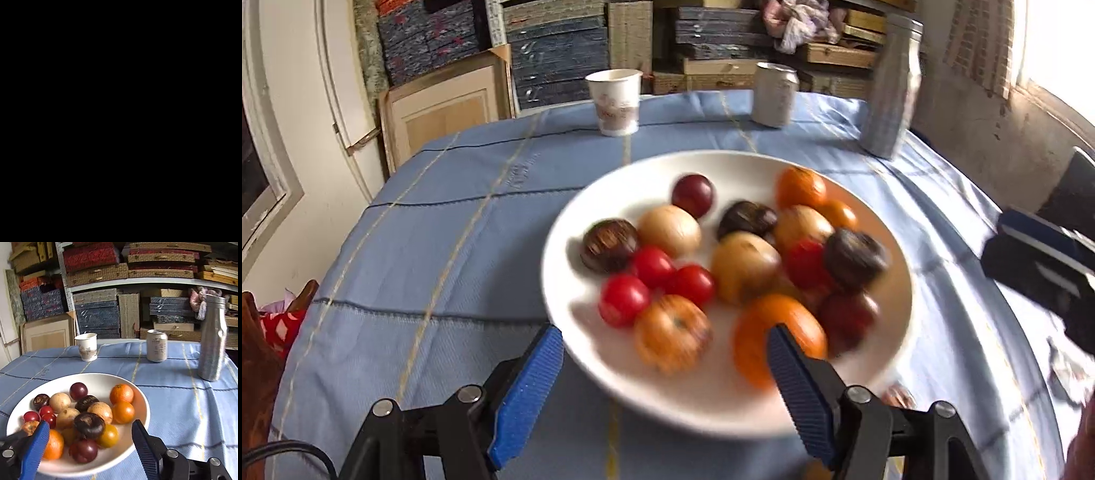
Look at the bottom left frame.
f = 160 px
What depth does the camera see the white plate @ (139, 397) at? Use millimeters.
281 mm.
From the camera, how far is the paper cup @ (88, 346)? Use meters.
0.501 m.
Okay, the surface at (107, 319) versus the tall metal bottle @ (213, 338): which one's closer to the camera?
The tall metal bottle @ (213, 338).
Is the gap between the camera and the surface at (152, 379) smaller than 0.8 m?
Yes.
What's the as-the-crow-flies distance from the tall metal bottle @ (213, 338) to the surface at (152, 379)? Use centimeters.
18.8 cm.
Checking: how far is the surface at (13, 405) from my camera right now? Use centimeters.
32.2 cm.
